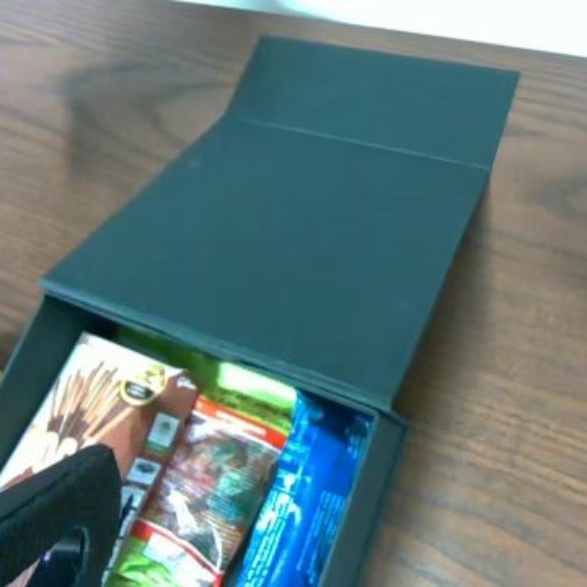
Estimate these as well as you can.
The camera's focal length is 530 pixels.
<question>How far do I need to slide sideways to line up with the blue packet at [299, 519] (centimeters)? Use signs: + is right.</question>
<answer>-3.5</answer>
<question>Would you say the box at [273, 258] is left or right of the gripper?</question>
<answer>left</answer>
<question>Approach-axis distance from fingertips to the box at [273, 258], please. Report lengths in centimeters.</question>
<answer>19.7</answer>
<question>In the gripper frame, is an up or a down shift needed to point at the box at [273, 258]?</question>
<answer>down</answer>
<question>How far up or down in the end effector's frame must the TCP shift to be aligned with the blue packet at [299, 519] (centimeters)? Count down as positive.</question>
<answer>13.7</answer>
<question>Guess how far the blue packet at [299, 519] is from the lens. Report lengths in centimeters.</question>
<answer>25.7</answer>
